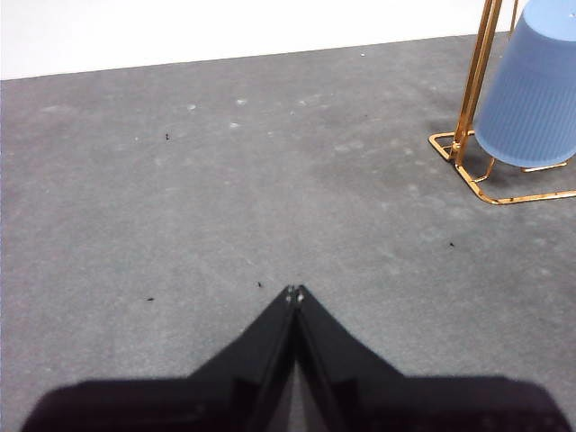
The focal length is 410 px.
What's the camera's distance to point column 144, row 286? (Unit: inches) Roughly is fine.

11 inches

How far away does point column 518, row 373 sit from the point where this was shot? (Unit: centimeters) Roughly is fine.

22 centimeters

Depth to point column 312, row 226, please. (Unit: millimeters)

327 millimeters

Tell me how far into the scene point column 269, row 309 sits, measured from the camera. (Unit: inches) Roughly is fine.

4 inches

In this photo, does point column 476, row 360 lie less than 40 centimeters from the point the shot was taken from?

yes

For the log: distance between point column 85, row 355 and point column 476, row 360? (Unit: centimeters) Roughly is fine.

22 centimeters

